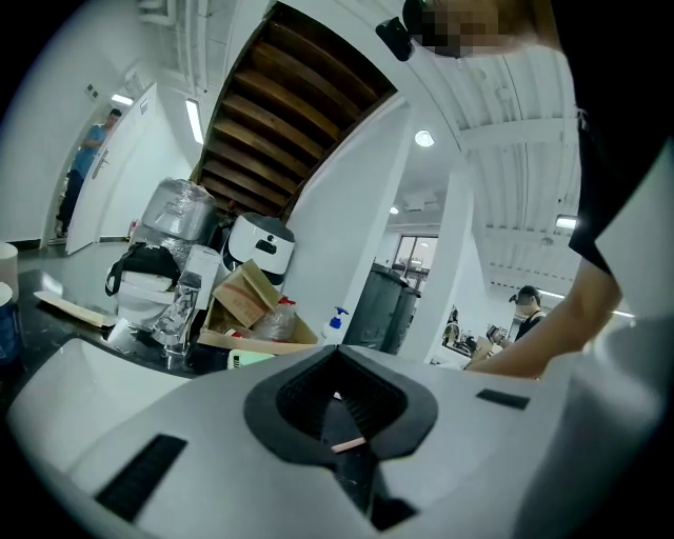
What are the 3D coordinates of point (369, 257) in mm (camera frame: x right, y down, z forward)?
(177, -60, 842)

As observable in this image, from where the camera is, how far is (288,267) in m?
1.592

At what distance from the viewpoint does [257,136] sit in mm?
1277

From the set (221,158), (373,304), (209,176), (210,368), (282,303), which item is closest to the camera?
(210,368)

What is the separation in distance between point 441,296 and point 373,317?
24.57 inches

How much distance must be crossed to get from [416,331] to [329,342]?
1.172 m

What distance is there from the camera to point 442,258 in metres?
1.262

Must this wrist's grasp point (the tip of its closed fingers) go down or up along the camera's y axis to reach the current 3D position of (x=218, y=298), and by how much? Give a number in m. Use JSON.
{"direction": "down", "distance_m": 0.110}

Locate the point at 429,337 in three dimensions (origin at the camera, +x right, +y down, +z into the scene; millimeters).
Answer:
(763, 567, 1139)

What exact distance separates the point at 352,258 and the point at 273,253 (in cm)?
68.4

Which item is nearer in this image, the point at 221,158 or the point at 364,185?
the point at 364,185

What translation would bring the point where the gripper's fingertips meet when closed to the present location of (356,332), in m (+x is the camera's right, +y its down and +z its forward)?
(0.132, 0.386, 0.937)

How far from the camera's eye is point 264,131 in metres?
1.233

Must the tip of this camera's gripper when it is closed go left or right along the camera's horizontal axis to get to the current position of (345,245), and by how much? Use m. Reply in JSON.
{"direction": "right", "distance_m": 0.051}

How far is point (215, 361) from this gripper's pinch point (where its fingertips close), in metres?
0.354

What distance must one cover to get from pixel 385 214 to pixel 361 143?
1.036m

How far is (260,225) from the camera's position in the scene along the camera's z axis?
3.743ft

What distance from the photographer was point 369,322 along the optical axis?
109.1 cm

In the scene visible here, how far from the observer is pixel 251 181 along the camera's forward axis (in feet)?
5.693

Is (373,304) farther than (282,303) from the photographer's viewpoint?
Yes

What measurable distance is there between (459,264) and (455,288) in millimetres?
209

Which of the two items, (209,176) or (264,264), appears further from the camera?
(209,176)

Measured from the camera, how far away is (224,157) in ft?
4.420

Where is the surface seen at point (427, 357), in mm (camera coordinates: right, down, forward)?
(743, 729, 1100)

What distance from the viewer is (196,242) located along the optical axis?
990 mm

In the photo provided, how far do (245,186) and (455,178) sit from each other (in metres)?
2.441

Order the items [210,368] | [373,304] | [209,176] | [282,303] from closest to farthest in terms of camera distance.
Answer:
[210,368] → [282,303] → [373,304] → [209,176]
